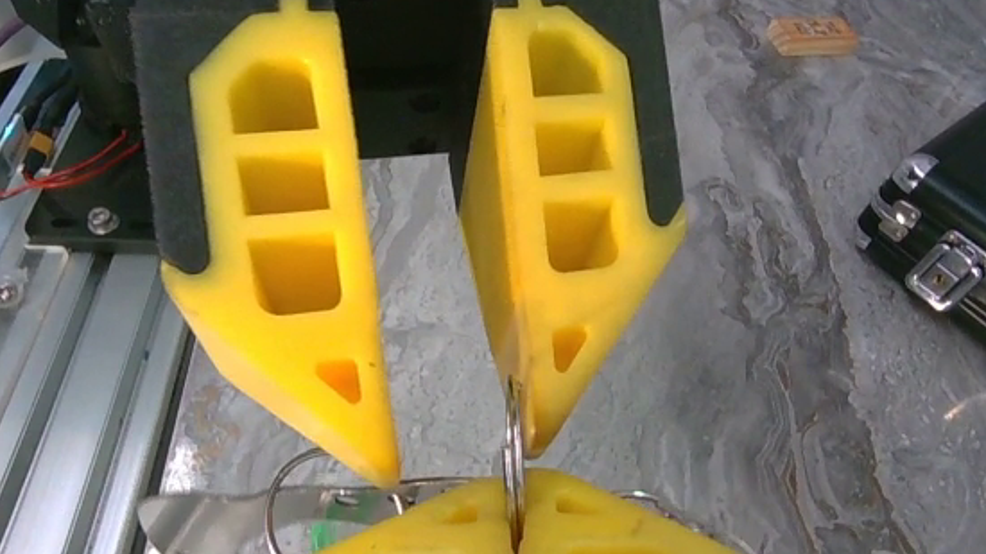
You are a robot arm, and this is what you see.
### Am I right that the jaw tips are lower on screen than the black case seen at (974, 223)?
yes

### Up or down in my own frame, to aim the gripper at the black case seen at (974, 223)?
down

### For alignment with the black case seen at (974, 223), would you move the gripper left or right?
right

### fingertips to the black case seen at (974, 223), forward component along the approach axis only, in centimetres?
23.3

